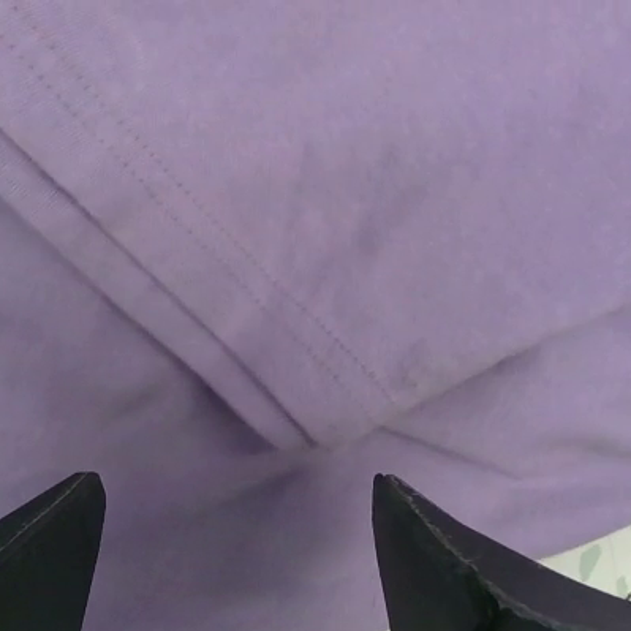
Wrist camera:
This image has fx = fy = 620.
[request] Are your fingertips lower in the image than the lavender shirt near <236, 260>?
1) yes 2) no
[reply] 1) yes
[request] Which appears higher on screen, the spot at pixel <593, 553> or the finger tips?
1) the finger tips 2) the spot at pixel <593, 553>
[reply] 1) the finger tips
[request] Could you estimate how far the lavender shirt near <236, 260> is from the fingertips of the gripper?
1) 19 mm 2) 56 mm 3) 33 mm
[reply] 2) 56 mm
